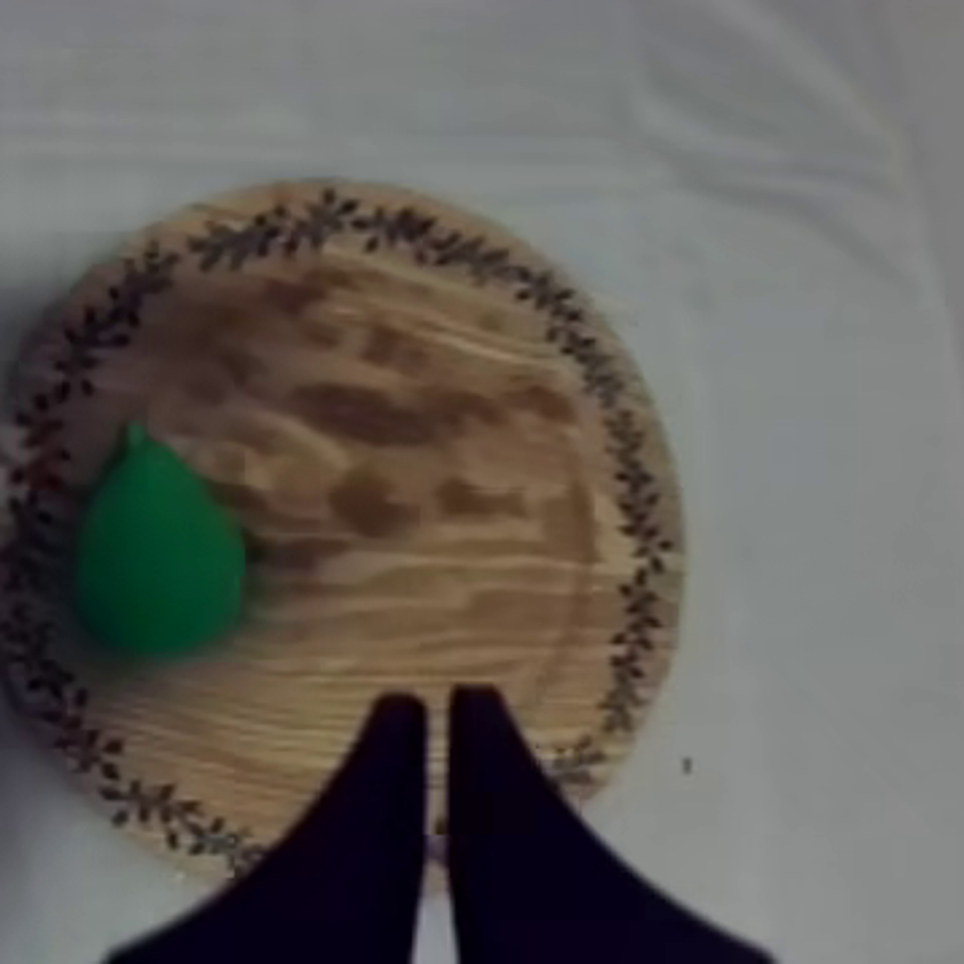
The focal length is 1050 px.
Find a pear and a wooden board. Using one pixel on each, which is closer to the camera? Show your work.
Pear: at (157, 550), depth ≈ 34.3 cm
Wooden board: at (332, 337), depth ≈ 43.0 cm
Comparison: 34.3 < 43.0
Answer: pear
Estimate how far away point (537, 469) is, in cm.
45.9
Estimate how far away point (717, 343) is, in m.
0.51
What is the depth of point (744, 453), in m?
0.51
